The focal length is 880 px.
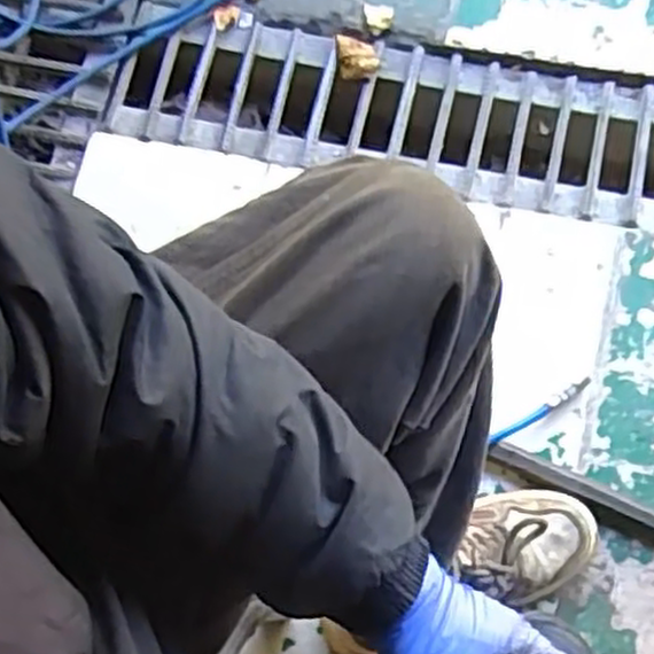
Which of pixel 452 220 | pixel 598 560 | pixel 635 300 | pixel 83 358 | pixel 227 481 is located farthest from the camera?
pixel 635 300

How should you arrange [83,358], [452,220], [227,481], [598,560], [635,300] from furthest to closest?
[635,300], [598,560], [452,220], [227,481], [83,358]

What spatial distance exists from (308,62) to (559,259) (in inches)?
16.28

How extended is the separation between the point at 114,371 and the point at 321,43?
882mm

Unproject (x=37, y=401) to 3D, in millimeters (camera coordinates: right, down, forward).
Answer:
(-112, 30, 338)

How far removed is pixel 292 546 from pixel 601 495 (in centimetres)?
59.1

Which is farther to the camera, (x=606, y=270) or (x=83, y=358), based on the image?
(x=606, y=270)

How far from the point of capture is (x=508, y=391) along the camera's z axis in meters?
0.949

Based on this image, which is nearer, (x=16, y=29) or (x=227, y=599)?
(x=227, y=599)

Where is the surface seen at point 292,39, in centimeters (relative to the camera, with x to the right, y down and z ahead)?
(-4.4, -36.2, 116.8)

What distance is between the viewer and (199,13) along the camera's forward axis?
3.890 feet

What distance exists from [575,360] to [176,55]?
67.2cm

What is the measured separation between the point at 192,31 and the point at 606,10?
527mm

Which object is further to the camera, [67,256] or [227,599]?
[227,599]

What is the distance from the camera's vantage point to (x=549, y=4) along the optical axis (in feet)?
3.807

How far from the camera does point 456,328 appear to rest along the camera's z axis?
524 millimetres

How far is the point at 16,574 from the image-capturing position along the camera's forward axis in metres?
0.303

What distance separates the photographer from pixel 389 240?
0.508m

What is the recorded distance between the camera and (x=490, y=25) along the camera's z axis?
1149 millimetres

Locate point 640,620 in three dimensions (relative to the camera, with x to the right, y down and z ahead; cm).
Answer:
(33.2, 31.1, 89.2)

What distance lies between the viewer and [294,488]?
418mm

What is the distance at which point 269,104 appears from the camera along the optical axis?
123.2 centimetres

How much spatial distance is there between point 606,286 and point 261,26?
552 millimetres
